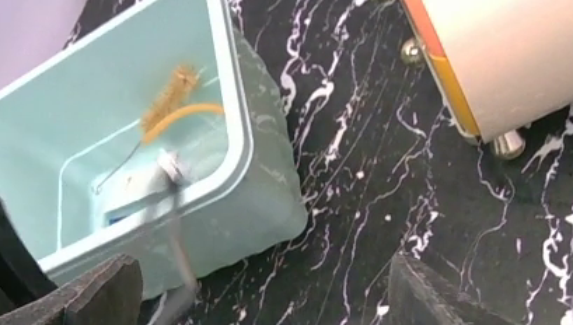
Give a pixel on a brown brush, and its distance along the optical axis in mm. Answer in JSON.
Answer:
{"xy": [174, 100], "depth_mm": 575}

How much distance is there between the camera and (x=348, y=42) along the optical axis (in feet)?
1.911

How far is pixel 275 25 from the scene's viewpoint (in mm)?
642

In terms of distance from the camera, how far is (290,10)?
64.1 centimetres

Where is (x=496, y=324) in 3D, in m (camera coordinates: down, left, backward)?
(0.026, -0.034, -0.097)

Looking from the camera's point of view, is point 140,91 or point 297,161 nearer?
point 297,161

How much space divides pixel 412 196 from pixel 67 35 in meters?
0.630

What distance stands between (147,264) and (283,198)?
124 mm

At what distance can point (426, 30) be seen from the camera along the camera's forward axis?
299 mm

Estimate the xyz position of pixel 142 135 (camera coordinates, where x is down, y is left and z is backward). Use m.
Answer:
(-0.026, 0.141, -0.598)

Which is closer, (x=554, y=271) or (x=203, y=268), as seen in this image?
(x=554, y=271)

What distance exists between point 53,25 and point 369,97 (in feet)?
1.795

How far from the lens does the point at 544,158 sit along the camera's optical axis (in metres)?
0.438

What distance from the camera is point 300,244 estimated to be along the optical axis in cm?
50.9

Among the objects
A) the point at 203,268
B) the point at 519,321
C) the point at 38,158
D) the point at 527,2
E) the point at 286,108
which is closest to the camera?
the point at 527,2

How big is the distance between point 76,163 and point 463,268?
416 mm

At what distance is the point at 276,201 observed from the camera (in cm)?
45.4

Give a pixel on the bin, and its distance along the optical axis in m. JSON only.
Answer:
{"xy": [112, 157], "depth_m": 0.639}

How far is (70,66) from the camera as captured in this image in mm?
548
